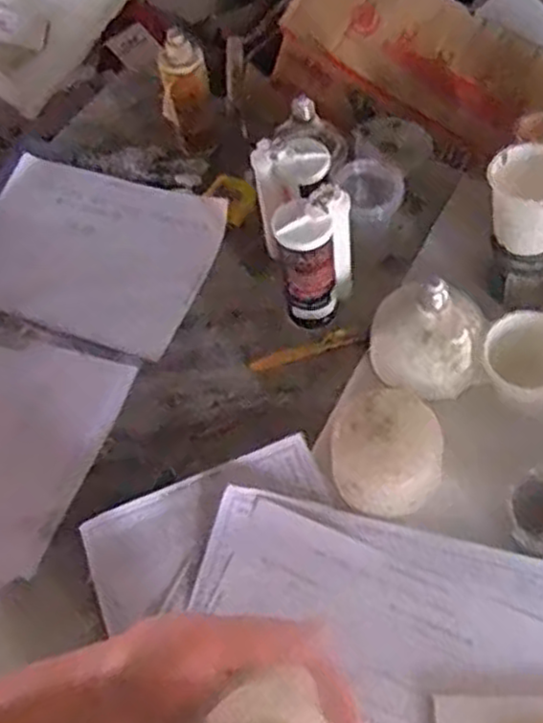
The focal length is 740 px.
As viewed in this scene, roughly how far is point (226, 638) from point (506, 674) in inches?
11.99

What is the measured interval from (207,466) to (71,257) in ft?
1.01

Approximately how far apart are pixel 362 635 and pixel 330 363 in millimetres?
249

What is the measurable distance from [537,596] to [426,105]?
589mm

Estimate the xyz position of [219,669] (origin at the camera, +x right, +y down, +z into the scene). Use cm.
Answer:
(-2.3, 14.0, 36.6)

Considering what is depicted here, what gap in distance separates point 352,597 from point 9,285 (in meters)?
0.50

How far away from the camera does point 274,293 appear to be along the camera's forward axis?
2.558 ft

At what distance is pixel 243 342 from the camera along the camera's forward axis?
76.8 centimetres

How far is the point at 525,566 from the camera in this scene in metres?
0.62

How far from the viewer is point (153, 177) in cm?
87.8

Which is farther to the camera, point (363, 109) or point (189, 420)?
point (363, 109)

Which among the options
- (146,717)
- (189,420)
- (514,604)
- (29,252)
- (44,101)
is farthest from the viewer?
(44,101)

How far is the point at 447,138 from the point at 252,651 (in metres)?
0.72

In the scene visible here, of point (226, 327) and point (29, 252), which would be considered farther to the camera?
point (29, 252)

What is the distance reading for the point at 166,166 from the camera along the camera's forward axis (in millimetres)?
876

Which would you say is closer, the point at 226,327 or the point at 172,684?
the point at 172,684

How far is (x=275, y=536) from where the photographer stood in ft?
2.16

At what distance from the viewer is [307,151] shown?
27.56 inches

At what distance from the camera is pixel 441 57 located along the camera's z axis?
2.861 feet

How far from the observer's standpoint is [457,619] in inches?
23.92

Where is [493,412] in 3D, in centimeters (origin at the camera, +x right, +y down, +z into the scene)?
(20.7, 4.5, 69.2)

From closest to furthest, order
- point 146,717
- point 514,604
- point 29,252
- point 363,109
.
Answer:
point 146,717 < point 514,604 < point 29,252 < point 363,109

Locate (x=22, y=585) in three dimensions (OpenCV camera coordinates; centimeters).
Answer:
(-21.1, 18.7, 67.6)
